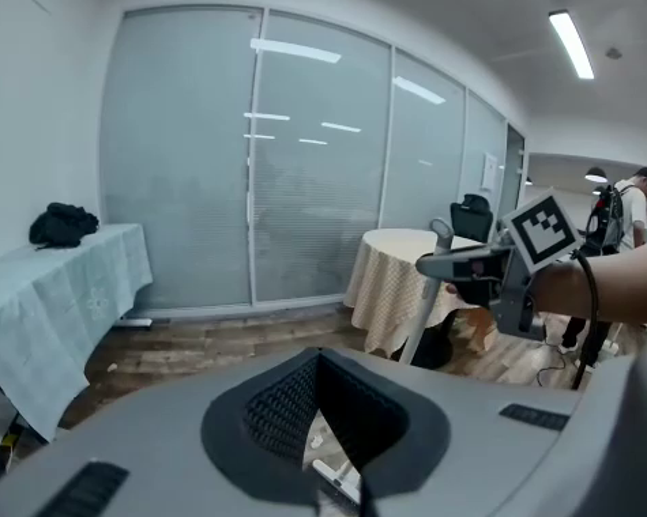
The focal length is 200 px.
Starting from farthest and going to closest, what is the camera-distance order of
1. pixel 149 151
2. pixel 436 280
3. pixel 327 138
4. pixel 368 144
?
pixel 368 144
pixel 327 138
pixel 149 151
pixel 436 280

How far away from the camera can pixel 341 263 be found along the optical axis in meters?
1.782

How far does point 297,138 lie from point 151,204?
109.9cm

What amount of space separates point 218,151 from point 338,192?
35.88 inches

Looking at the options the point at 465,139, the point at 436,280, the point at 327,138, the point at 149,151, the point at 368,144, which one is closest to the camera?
the point at 436,280

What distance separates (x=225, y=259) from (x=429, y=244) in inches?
54.59

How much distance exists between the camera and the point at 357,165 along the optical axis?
152.8 cm

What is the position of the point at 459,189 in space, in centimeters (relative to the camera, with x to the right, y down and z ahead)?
(156.1, -76.9, 205.0)

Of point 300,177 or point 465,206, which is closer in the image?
point 300,177

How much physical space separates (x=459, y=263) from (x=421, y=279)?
66.6 centimetres

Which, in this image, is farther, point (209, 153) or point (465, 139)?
point (465, 139)

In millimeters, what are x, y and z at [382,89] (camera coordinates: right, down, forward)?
(496, -1389, 1364)

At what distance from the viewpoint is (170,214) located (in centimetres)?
116.6

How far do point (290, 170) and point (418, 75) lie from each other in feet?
5.128

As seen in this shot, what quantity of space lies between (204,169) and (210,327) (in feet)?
3.673

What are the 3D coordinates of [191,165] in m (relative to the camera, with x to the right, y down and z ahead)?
(-0.853, -0.600, 1.114)

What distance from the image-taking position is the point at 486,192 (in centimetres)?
227.9

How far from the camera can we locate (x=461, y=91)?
1638mm

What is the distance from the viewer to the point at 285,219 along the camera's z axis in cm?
147.3

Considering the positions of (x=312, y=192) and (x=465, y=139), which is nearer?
(x=312, y=192)

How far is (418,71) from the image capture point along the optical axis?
1406 mm

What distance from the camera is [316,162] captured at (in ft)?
4.620

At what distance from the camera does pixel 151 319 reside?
1290mm
